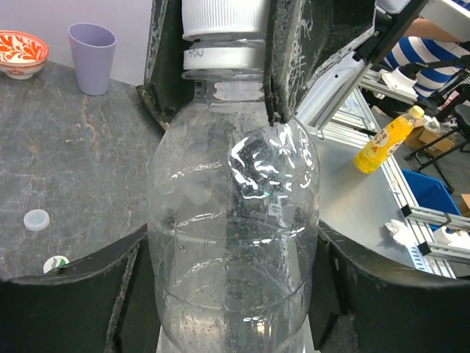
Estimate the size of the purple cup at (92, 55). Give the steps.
True span ~ 14.5 cm
Endpoints: (92, 23), (92, 95)
Span in the image = 95 - 23 = 72 px
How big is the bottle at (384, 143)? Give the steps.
True span ~ 21.8 cm
Endpoints: (359, 169), (420, 107)
Span in the image = sqrt((420 - 359)**2 + (169 - 107)**2) = 87 px
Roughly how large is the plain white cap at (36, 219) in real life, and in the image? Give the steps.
True span ~ 3.4 cm
Endpoints: (36, 209), (36, 231)
Span in the image = 231 - 209 = 22 px
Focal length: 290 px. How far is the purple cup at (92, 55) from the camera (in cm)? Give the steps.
Distance from the camera = focal length * true span / span in the image = 290 * 14.5 / 72 = 58.4 cm
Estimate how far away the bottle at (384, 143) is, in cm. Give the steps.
Distance from the camera = focal length * true span / span in the image = 290 * 21.8 / 87 = 72.7 cm
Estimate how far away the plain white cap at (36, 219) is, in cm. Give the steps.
Distance from the camera = focal length * true span / span in the image = 290 * 3.4 / 22 = 44.8 cm
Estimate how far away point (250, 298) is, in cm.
8.6
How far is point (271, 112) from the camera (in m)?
0.07
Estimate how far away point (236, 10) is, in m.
0.08
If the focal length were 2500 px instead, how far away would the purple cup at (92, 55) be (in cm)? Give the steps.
Distance from the camera = focal length * true span / span in the image = 2500 * 14.5 / 72 = 503.5 cm
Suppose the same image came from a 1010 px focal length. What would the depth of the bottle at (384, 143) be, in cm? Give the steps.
Distance from the camera = focal length * true span / span in the image = 1010 * 21.8 / 87 = 253.1 cm
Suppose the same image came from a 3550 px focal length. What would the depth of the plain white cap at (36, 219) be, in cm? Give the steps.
Distance from the camera = focal length * true span / span in the image = 3550 * 3.4 / 22 = 548.6 cm
